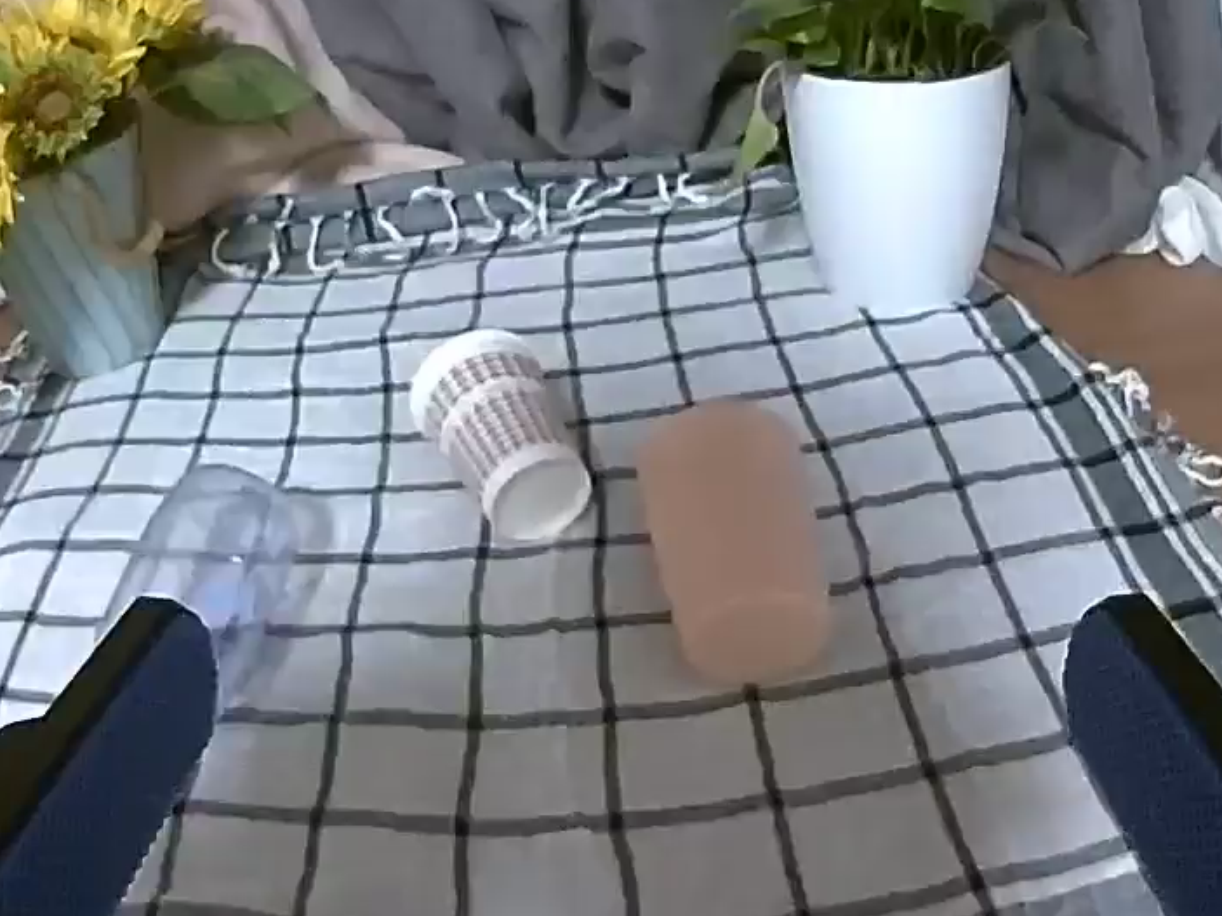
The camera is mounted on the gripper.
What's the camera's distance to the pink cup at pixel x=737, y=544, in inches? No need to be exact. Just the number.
16

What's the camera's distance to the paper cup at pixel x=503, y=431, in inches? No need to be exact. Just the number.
20

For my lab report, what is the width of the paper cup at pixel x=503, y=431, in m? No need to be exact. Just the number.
0.06

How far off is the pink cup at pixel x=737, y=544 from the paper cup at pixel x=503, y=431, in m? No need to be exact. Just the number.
0.14

